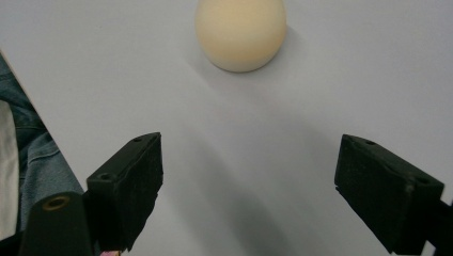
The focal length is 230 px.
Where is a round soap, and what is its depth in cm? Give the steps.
Pixel: (239, 25)
Edge pixels: (197, 36), (284, 36)
Size in pixels = 284 - 197 = 87 px
True size ≈ 6.1 cm
Distance from the camera = focal length * true size / size in pixels = 230 * 6.1 / 87 = 16.1 cm
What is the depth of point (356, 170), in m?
0.083
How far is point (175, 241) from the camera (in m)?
0.136
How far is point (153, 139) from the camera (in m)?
0.088
